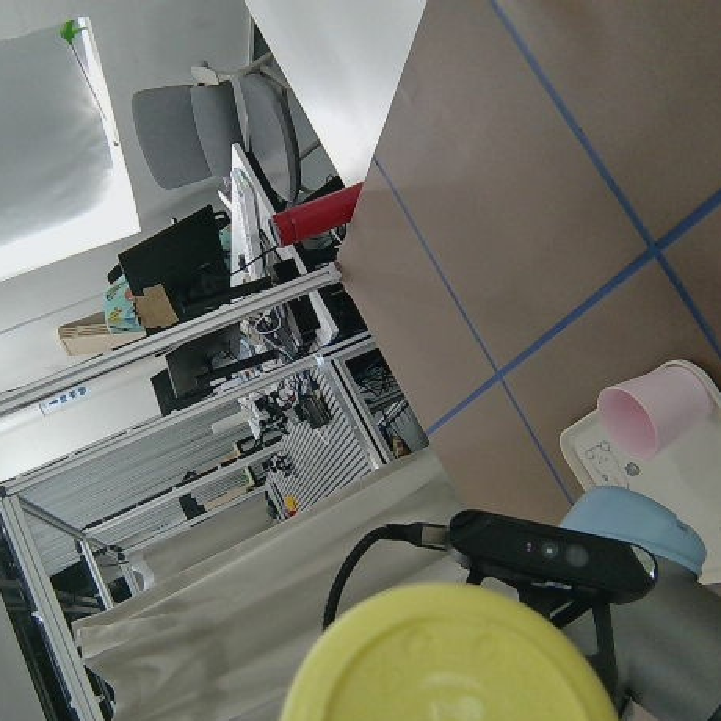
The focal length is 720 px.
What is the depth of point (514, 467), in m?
1.143
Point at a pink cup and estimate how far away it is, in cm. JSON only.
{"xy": [652, 408], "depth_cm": 65.5}
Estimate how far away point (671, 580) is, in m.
0.391
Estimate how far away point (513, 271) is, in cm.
91.9
